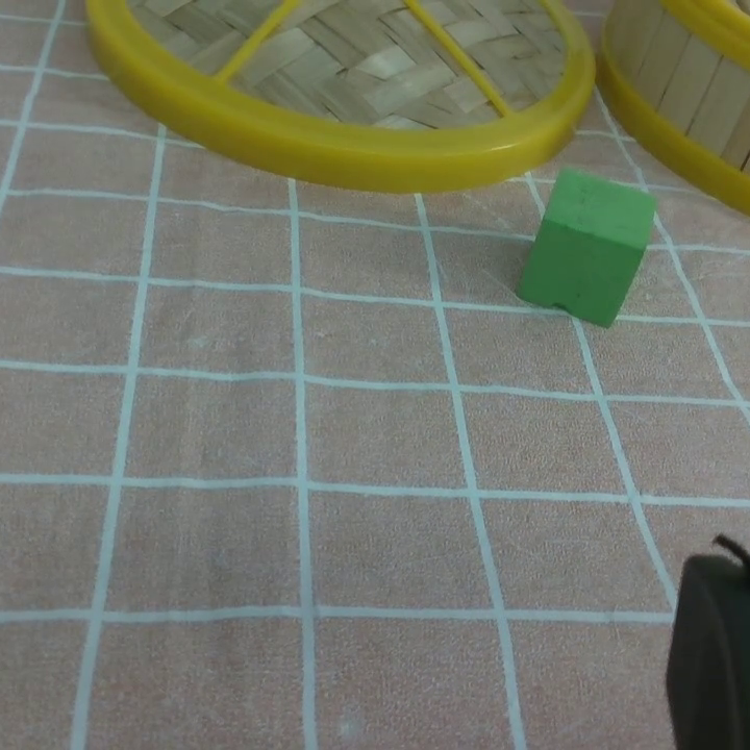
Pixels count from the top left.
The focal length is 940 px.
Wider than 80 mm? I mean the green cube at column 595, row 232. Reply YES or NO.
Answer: NO
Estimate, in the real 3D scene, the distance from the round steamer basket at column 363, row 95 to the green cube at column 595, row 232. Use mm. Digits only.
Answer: 110
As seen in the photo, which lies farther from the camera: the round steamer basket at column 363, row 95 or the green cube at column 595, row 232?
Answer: round steamer basket
